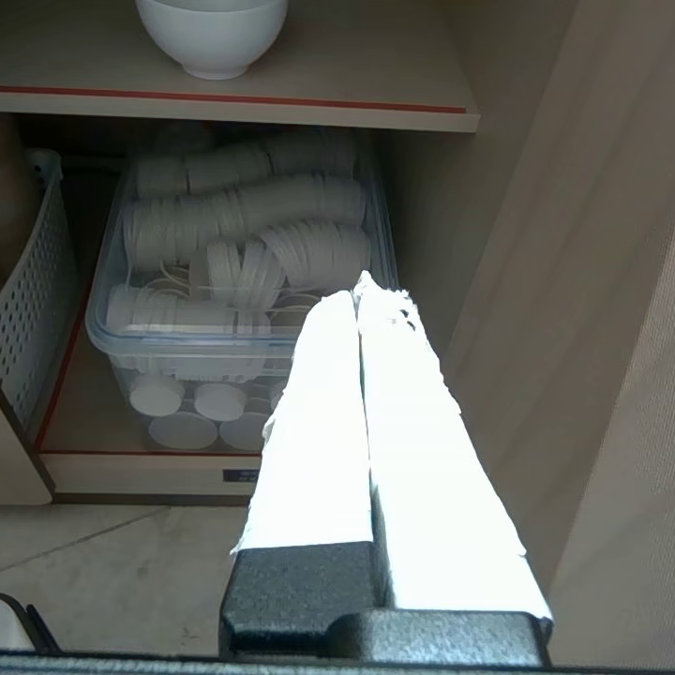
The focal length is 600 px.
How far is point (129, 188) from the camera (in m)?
0.691
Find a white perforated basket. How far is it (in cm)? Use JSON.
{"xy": [28, 282], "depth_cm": 67.6}
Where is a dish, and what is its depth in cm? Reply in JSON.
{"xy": [211, 35], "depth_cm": 42.3}
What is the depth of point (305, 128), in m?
0.798
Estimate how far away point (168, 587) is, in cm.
70.4
